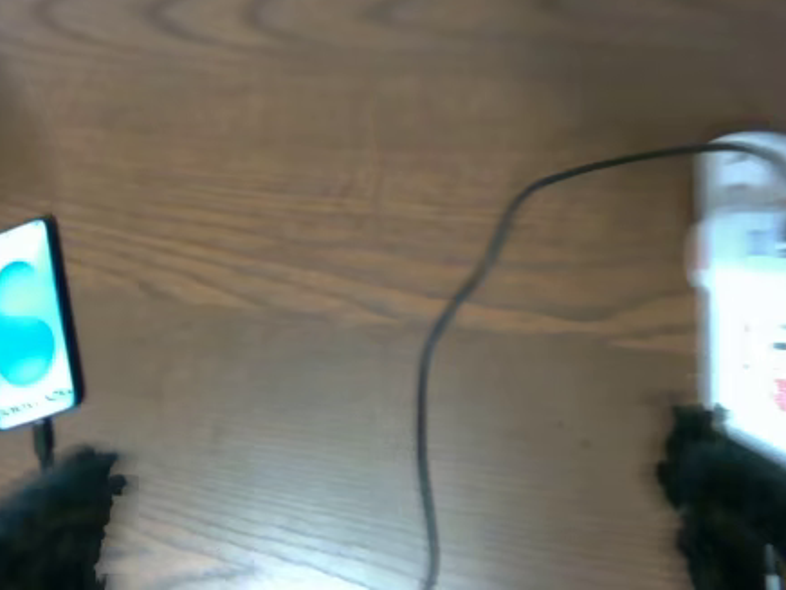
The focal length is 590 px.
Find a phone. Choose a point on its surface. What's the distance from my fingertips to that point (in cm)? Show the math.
Where the fingertips would meet: at (363, 477), depth ≈ 9.5 cm
Phone: at (35, 383), depth ≈ 44.6 cm
Forward = object depth - fingertip depth = 44.6 - 9.5 = 35.1 cm
Right of the fingertips ≈ -25.2 cm
Down from the fingertips ≈ 5.8 cm
Total distance = √(forward² + right² + down²) = √(35.1² + (-25.2)² + 5.8²) = 43.6 cm
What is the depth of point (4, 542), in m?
0.074
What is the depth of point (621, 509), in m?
0.369
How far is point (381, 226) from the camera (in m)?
0.432
